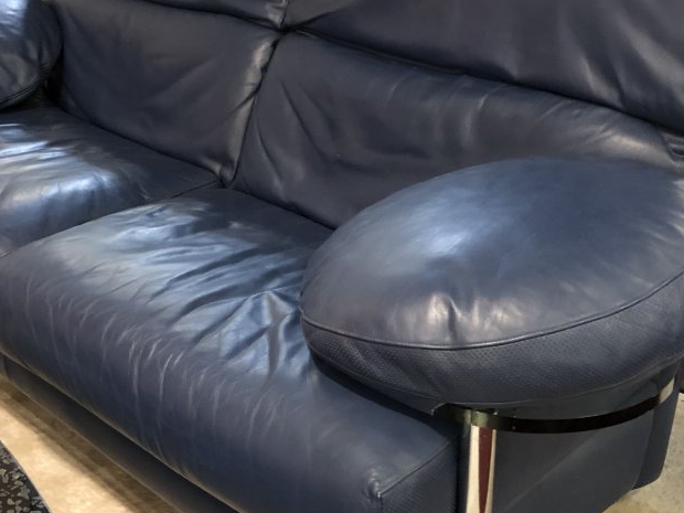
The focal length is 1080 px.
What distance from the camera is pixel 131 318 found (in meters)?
1.48

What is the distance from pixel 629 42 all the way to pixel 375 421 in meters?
0.65

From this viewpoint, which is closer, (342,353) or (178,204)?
(342,353)

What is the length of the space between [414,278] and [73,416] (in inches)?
29.5

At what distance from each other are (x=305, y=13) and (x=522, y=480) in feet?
3.14

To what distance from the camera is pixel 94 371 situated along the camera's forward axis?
58.2 inches

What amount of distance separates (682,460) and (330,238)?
847 mm

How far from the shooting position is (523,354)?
111 centimetres

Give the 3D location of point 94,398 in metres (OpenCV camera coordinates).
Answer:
(-0.35, 0.20, 1.49)

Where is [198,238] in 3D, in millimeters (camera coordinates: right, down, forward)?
(-230, -28, 1714)

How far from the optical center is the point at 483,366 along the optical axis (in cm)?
111

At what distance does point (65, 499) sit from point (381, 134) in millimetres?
792

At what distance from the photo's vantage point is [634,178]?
1358mm

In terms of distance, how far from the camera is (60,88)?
2.39 metres

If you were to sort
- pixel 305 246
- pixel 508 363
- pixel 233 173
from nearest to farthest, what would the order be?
pixel 508 363, pixel 305 246, pixel 233 173

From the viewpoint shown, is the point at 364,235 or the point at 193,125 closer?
the point at 364,235

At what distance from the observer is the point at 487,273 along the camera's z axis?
1.15 meters

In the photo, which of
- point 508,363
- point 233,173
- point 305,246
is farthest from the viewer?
point 233,173

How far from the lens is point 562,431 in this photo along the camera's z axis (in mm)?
1169

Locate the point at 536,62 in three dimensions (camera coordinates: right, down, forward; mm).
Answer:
(283, -284, 1606)

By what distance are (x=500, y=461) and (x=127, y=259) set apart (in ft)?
2.14

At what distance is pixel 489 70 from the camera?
5.47 feet
